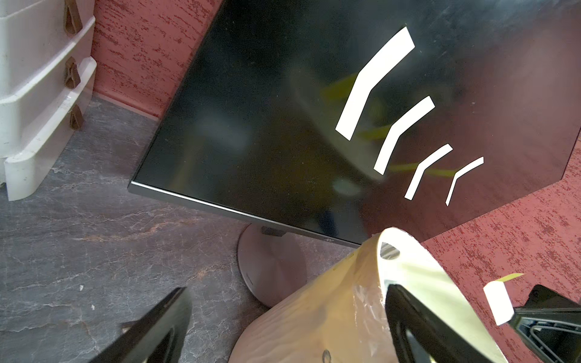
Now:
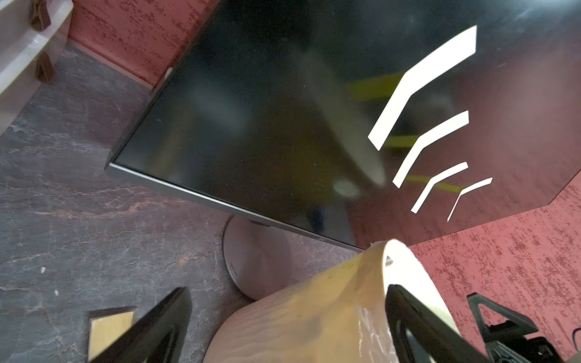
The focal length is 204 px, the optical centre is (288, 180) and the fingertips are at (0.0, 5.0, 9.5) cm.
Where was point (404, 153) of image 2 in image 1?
[382, 143]
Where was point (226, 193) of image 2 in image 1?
[232, 200]
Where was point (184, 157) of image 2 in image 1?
[194, 172]
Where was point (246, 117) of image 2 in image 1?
[247, 132]
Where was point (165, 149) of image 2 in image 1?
[177, 167]
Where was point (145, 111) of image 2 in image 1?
[155, 134]
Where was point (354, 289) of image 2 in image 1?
[353, 273]
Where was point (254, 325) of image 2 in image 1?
[269, 326]
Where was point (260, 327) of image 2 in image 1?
[274, 326]
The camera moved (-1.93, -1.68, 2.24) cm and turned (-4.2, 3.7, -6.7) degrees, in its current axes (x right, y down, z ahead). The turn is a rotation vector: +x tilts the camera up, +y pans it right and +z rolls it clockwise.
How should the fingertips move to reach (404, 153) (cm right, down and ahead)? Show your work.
In image 1: (382, 143)
Lens distortion: small
Without the rotation = (382, 143) rotated by (4.2, -3.7, 6.7) degrees = (372, 139)
Shift in x = 372 - 404 = -32 px
Pixels from centre = 372 - 288 = 84 px
Depth = (focal length * move right - pixels from centre * move ahead) / shift = (204 * (-1.93) - 84 * 2.24) / (-32) = (-393.72 - 188.16) / (-32) = -581.88 / (-32) = 18.2 cm
Right of the camera: about 10.3 cm
Down from the camera: about -2.2 cm
From the fingertips = (right, down, depth) - fingertips = (10.3, -2.2, 18.2) - (0.0, 5.0, 9.5) = (10.3, -7.2, 8.7) cm
Between the fingers? no
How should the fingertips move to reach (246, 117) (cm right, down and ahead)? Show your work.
In image 1: (247, 132)
Lens distortion: small
Without the rotation = (247, 132) rotated by (4.2, -3.7, 6.7) degrees = (239, 110)
Shift in x = 239 - 246 = -7 px, too small to triangulate
Depth by eye: about 13.1 cm
Right of the camera: about -2.7 cm
Down from the camera: about -3.8 cm
From the fingertips = (right, down, depth) - fingertips = (-2.7, -3.8, 13.1) - (0.0, 5.0, 9.5) = (-2.7, -8.8, 3.6) cm
Between the fingers? no
